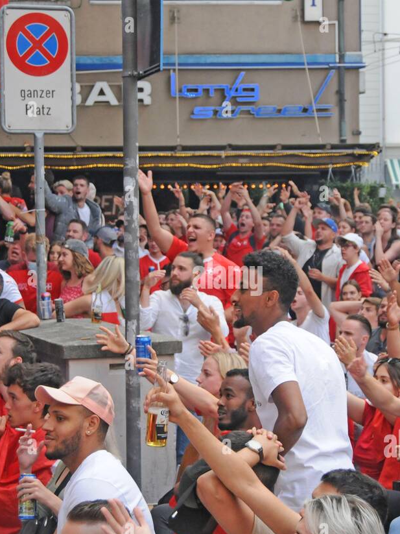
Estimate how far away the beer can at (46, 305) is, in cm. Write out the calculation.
Edges: (45, 291), (45, 320)
Real size ≈ 21.9 cm
Size in pixels = 320 - 291 = 29 px
Focal length ≈ 1020 px
Depth = focal length · real size / size in pixels = 1020 · 21.9 / 29 = 770.3 cm
